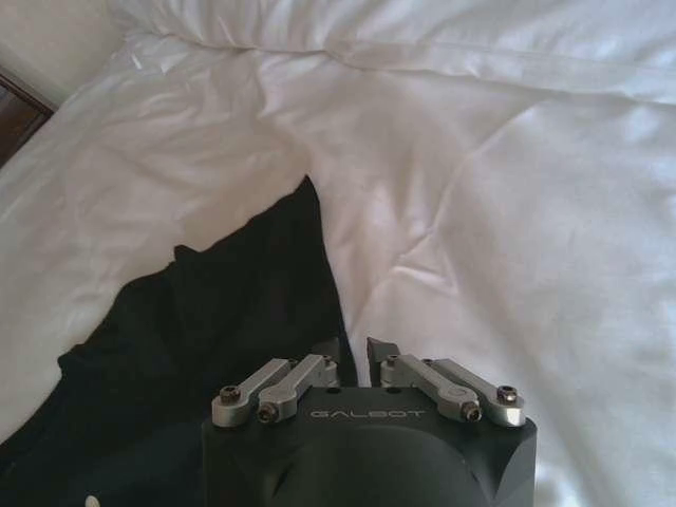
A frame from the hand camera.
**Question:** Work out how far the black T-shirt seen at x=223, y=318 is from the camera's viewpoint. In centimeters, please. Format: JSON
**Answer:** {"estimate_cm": 33.1}

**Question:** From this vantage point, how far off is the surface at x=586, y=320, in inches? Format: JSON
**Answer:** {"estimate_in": 7.4}

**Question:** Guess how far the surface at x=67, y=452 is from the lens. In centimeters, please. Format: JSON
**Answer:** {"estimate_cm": 38.2}

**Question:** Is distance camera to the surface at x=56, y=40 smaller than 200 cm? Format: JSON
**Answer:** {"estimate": false}

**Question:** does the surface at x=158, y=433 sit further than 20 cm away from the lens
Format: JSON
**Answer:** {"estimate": true}

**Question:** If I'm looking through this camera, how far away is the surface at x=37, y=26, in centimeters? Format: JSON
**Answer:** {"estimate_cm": 263.8}

